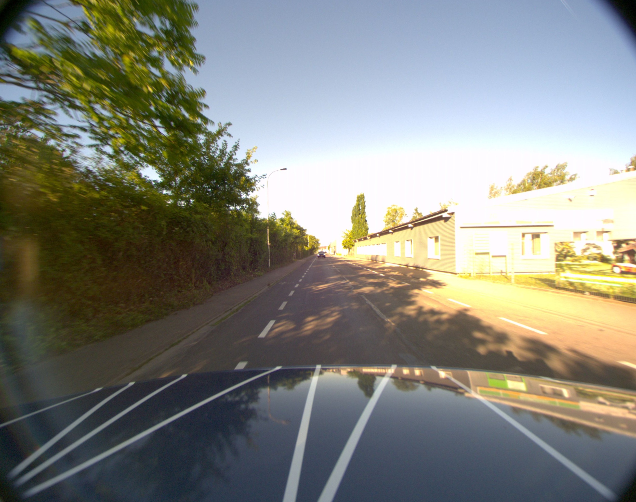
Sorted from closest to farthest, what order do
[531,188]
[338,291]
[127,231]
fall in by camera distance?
[127,231]
[338,291]
[531,188]

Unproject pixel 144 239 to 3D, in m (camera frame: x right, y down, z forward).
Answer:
(-4.68, -0.38, 5.98)

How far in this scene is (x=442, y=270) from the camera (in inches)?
535

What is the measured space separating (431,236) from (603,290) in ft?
29.6

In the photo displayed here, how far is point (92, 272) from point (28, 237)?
93cm

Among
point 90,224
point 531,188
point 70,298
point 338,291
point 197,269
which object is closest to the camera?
point 70,298

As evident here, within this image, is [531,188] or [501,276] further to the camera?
[531,188]

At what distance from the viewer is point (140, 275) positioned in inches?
261

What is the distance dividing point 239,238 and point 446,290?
34.8 feet

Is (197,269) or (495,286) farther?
(495,286)

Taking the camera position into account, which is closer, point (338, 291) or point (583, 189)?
point (338, 291)

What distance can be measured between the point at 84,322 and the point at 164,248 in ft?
9.26

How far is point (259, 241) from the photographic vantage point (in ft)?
52.6

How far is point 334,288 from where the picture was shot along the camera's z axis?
34.2ft

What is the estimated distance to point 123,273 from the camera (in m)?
4.98

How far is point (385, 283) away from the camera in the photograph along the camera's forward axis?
38.0 feet

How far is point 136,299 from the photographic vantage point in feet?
17.7

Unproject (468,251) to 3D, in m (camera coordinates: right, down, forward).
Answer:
(8.08, -0.11, 12.10)

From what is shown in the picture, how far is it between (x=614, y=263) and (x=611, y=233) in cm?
1027

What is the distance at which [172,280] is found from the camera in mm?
6819

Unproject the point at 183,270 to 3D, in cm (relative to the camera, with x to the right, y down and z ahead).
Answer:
(-444, 56, 729)

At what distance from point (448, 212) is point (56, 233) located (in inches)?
565

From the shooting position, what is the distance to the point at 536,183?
51315 millimetres
